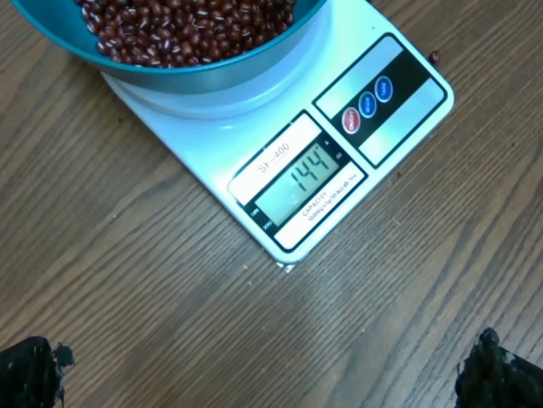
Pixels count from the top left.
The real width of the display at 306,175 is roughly 21 mm.
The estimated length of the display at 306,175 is 51 mm.
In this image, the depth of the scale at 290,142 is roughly 255 mm.
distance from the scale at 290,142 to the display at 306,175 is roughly 22 mm
